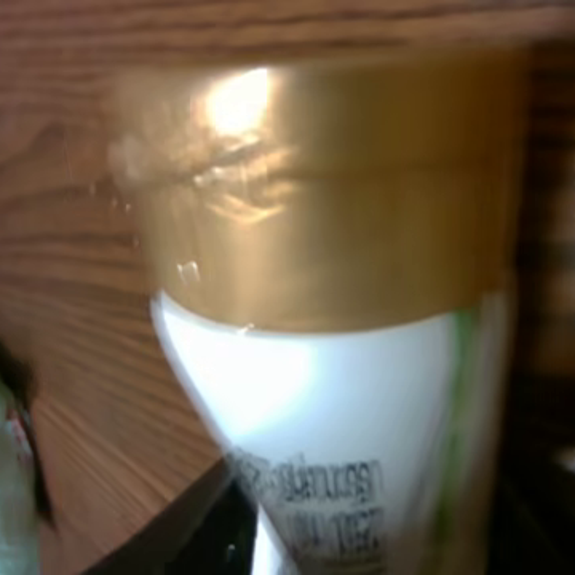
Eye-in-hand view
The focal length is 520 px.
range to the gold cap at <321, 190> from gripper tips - 5.6cm
